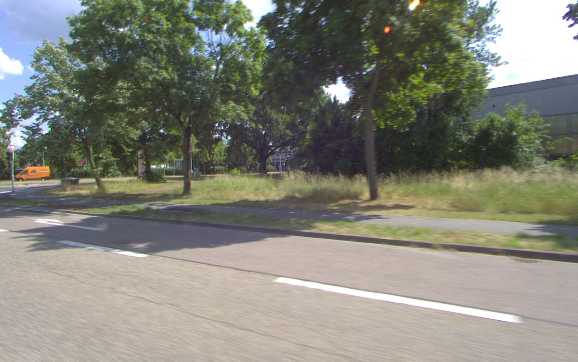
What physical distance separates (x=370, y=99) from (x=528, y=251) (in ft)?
28.0

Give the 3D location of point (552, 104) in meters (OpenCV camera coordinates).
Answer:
(24.27, -6.73, 33.23)

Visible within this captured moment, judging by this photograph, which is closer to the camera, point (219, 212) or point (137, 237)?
point (137, 237)

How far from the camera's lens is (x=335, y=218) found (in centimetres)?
1099

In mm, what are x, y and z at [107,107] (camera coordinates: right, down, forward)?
(-10255, -3960, 19732)

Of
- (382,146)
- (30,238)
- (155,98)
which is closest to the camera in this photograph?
(30,238)

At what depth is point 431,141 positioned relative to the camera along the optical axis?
27.7 metres

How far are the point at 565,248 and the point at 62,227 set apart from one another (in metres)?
12.3

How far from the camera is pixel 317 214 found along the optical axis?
469 inches

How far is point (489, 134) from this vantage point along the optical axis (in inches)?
1047

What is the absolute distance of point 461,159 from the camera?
2810cm

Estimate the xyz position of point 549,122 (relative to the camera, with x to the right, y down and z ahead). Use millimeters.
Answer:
(20429, -4368, 28334)

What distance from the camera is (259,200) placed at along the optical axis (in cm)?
1604

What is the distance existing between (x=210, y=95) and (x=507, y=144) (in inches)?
835

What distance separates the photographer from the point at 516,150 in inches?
990

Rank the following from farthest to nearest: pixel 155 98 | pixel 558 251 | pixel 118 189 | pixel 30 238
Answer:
pixel 118 189, pixel 155 98, pixel 30 238, pixel 558 251

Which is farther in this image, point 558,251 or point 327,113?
point 327,113

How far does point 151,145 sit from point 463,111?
26.8 meters

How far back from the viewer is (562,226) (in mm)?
9242

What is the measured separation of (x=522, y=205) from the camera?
11.0 metres

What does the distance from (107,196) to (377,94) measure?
15887 millimetres

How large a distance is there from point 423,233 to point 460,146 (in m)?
20.4

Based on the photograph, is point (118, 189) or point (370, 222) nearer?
point (370, 222)
